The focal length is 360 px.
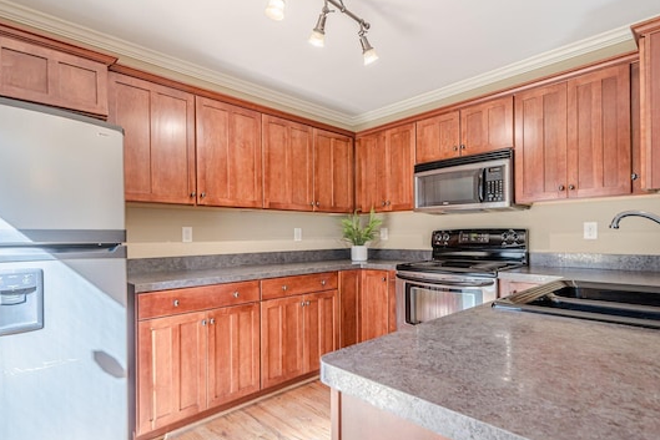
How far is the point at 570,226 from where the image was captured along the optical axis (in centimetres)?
262

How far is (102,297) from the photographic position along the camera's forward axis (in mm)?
1662

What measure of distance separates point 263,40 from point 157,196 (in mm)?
1235

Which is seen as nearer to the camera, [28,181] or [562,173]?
[28,181]

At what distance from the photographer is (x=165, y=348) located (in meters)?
2.02

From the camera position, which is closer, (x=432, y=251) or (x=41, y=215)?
(x=41, y=215)

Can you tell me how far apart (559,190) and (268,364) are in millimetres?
2343

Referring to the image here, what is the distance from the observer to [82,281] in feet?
5.26

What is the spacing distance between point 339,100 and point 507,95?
57.0 inches

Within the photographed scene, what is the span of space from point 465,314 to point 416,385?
581mm

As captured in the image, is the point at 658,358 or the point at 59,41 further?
the point at 59,41

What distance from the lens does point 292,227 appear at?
3414mm

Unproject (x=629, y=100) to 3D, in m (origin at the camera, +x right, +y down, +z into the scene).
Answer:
(1.79, -0.71, 2.21)

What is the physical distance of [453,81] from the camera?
311 centimetres

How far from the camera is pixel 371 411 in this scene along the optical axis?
72cm

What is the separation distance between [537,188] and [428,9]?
4.59ft

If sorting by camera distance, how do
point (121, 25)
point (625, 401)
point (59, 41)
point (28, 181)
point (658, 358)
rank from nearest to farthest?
point (625, 401), point (658, 358), point (28, 181), point (59, 41), point (121, 25)

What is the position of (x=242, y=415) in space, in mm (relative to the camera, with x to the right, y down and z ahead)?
(-584, 1308, 2309)

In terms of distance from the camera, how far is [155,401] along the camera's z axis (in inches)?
77.4

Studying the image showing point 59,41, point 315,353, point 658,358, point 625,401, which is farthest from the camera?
point 315,353

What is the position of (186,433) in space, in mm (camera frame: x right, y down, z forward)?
(-877, 1303, 2101)

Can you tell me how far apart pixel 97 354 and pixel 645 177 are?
282 centimetres

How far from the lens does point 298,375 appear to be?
2697mm
